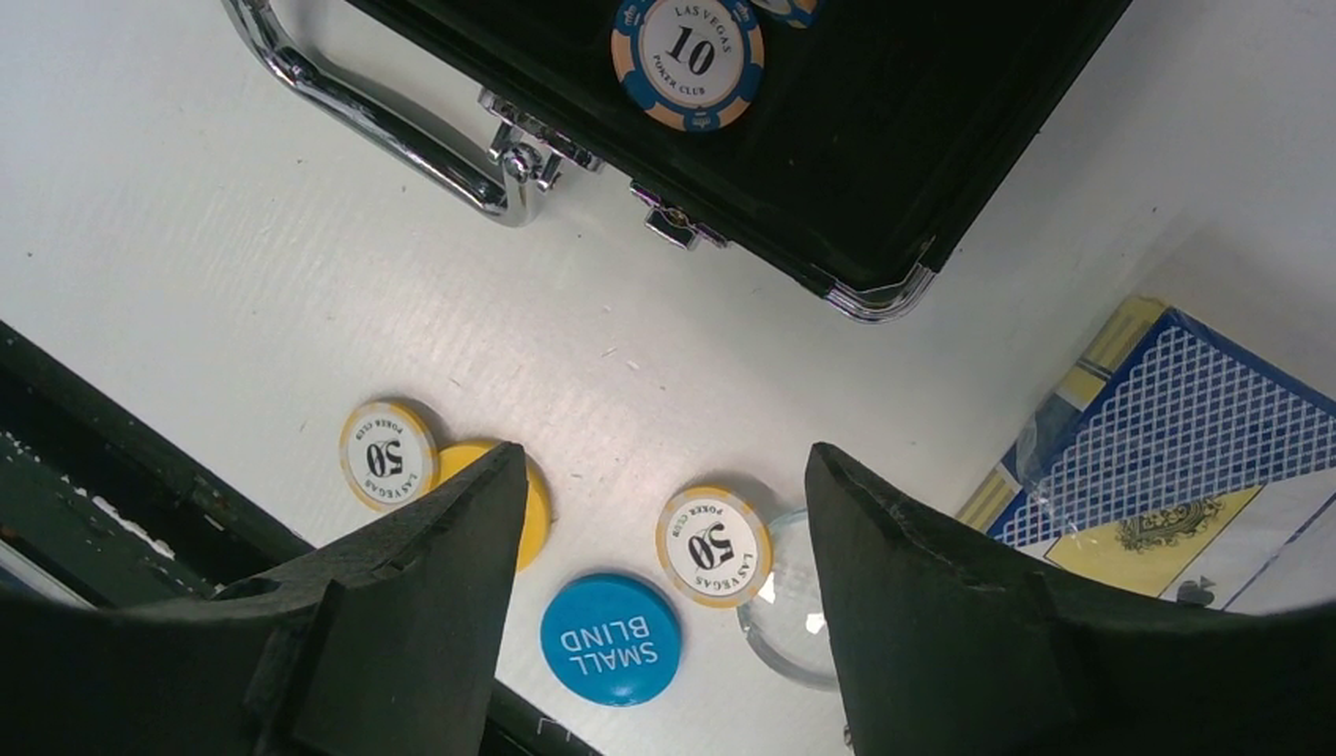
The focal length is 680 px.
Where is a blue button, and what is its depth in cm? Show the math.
Location: (610, 622)
Edge pixels: (541, 640), (681, 640)
Size in the image = 681 - 541 = 140 px
Physical size ~ 5.0 cm
Distance = focal length * physical size / size in the image = 680 * 5.0 / 140 = 24.3 cm
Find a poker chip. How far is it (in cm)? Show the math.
Location: (689, 48)
Edge pixels: (615, 66), (763, 66)
Size in the image = 763 - 615 = 148 px
Physical size ~ 3.9 cm
Distance = focal length * physical size / size in the image = 680 * 3.9 / 148 = 17.9 cm
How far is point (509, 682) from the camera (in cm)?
25.4
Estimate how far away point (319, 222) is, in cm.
22.3
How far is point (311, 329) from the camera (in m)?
0.233
